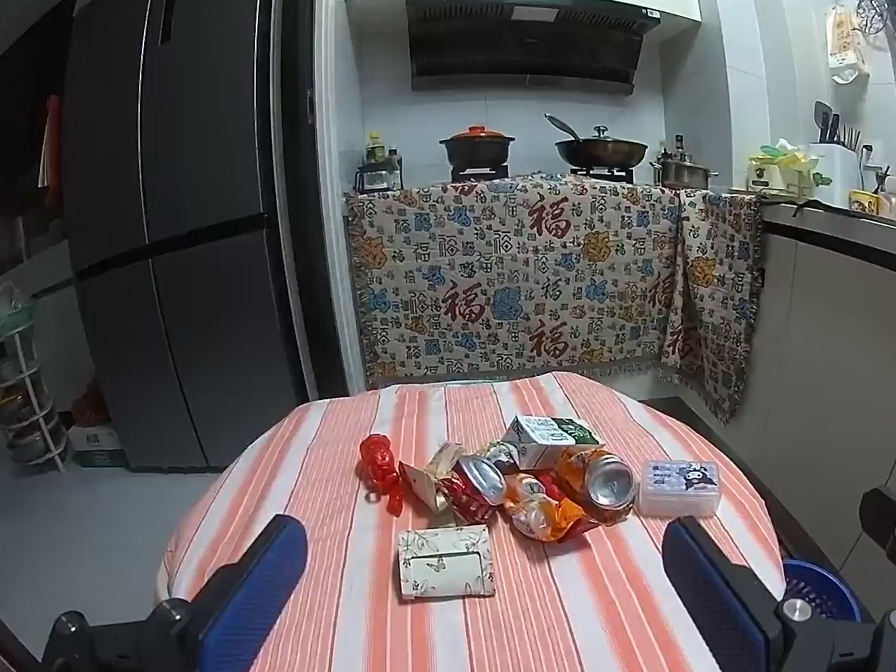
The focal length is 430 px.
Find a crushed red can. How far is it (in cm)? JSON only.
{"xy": [480, 481], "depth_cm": 38.6}
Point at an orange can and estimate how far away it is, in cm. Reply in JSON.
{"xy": [603, 481], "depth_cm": 42.4}
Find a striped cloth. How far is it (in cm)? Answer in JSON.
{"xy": [490, 663], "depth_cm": 28.2}
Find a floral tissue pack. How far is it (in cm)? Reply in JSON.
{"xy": [446, 563], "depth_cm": 34.8}
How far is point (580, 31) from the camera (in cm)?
118.1
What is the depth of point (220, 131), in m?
0.864
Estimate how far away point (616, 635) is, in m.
0.297
